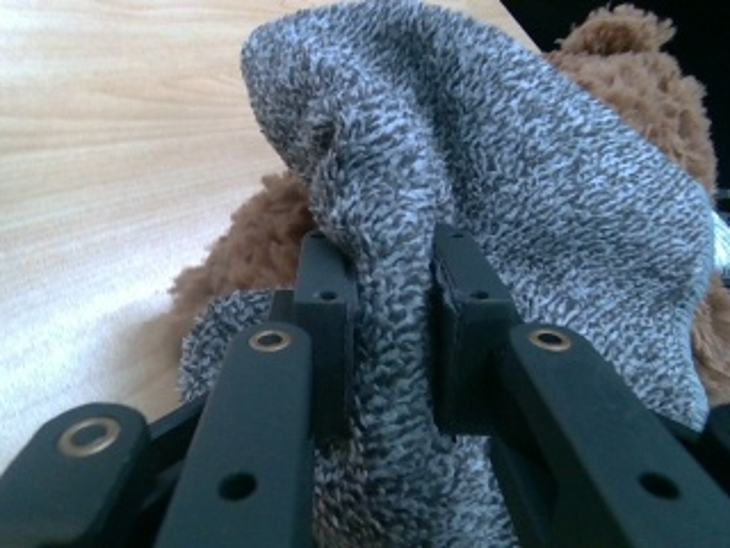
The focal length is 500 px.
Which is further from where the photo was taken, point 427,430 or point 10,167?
point 10,167

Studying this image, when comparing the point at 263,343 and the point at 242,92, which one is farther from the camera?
the point at 242,92

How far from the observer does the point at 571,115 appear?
107 mm

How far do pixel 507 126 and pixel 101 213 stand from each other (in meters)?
0.151

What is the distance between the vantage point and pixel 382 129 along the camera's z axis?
92 mm

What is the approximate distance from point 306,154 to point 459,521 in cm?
7.8

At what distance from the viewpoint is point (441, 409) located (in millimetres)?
87

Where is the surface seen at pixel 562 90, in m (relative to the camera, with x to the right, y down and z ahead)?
(0.042, -0.040, 0.107)

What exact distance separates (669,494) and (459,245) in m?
0.057

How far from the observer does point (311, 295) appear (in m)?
0.083

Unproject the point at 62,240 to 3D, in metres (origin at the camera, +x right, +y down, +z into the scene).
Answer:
(-0.106, -0.012, 0.171)

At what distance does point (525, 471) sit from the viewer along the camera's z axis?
0.233 ft

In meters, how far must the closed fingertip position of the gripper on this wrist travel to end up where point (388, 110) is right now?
0.030

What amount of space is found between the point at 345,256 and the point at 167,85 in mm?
183

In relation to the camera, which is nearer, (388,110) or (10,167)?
(388,110)

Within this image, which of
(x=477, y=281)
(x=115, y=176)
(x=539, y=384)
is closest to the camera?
(x=539, y=384)

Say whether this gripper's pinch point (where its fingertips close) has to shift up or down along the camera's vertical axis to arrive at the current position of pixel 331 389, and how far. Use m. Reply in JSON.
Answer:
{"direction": "down", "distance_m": 0.024}

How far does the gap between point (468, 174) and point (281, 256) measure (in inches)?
2.14

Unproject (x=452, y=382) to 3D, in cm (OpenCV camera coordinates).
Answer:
(1.5, 1.8, 8.4)

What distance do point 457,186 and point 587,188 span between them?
28mm

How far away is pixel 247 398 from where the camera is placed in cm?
6.3

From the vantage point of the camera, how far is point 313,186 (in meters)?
0.100

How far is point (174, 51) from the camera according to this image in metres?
0.245

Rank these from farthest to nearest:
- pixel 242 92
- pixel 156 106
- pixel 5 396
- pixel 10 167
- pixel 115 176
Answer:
pixel 242 92 → pixel 156 106 → pixel 115 176 → pixel 10 167 → pixel 5 396

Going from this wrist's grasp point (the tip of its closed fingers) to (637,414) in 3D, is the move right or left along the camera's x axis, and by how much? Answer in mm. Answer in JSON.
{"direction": "right", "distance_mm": 31}

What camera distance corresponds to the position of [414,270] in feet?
0.300

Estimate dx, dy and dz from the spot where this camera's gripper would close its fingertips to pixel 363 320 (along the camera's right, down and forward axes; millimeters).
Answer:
(-2, 13, -18)
